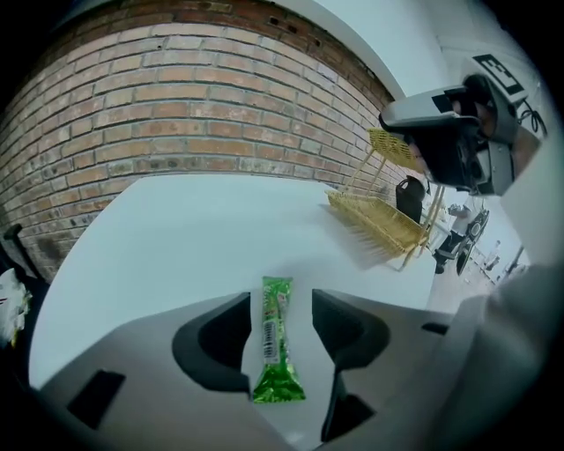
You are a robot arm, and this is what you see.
I want the one farther from the camera, the surface at 297,322 or the surface at 181,125.
(A) the surface at 297,322
(B) the surface at 181,125
Answer: B
Could you estimate how far the surface at 189,297 is from the camera?
(A) 0.970 meters
(B) 0.467 meters
(C) 0.108 meters
(D) 0.225 meters
Answer: C
From this vantage point, how far off is the surface at 392,219?
(A) 0.333 meters
(B) 0.645 meters
Answer: A
Give me the range from the camera to the surface at 272,145.
(A) 0.184 meters
(B) 0.293 meters
(C) 0.467 meters
Answer: C
From the camera, how far is the surface at 162,244?
(A) 0.281 meters
(B) 0.148 meters
(C) 0.533 meters
Answer: B
